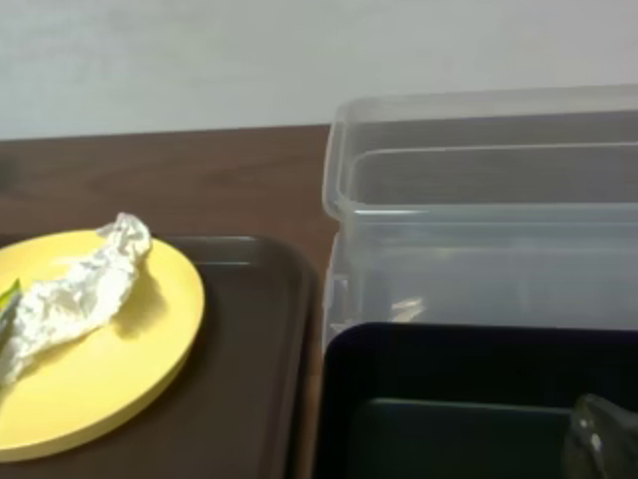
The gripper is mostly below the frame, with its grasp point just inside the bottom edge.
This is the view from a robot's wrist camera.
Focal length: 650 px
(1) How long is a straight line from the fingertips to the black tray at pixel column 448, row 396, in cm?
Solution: 24.3cm
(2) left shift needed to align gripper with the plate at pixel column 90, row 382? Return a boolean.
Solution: true
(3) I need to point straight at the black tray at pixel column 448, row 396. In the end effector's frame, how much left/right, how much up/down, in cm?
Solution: right: 10.2cm, down: 13.3cm
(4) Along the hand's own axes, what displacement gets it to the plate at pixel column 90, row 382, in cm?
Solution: left: 7.7cm, down: 15.1cm, forward: 20.6cm
